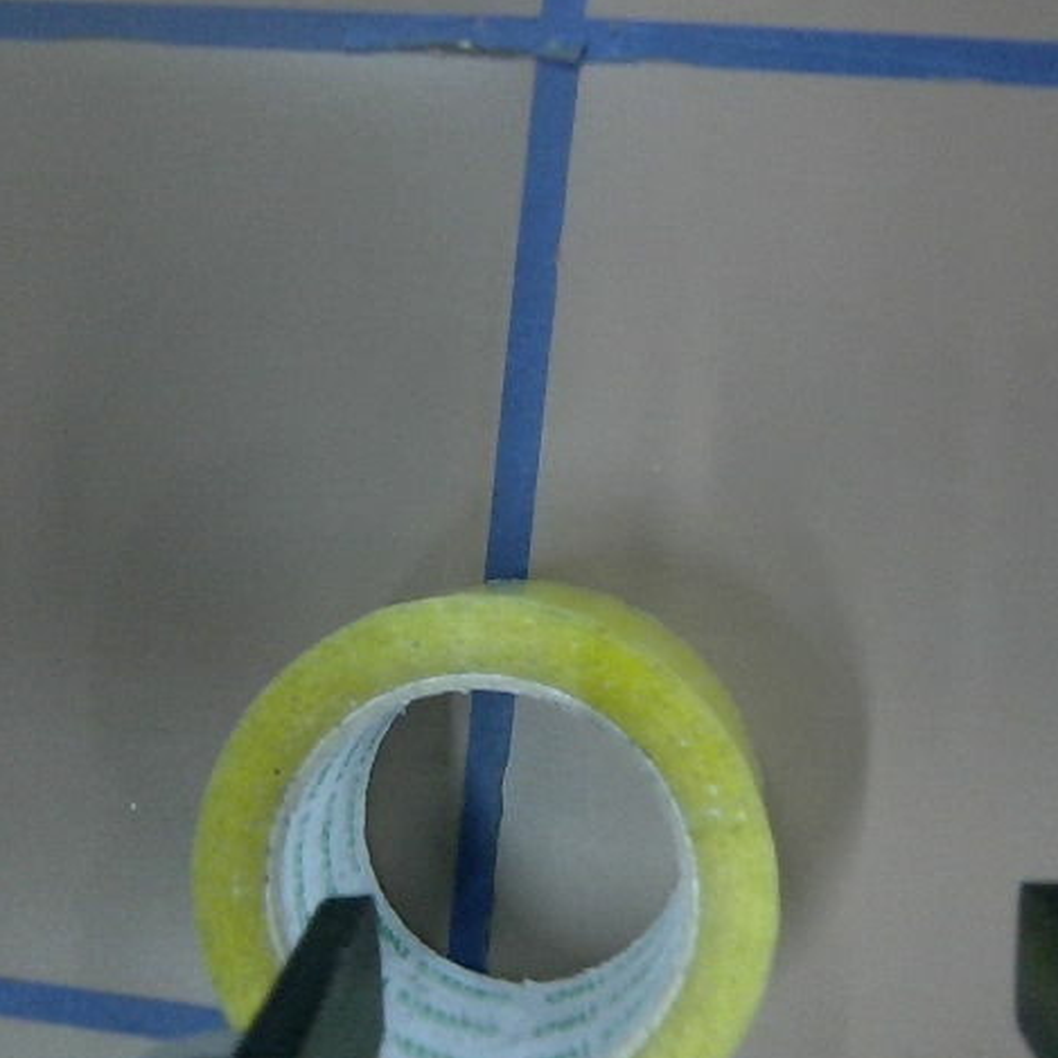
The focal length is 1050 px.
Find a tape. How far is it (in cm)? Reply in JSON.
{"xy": [666, 1007], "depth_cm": 19.0}
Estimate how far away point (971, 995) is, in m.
0.23
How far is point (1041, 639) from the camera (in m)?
0.23
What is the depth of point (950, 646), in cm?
23.0
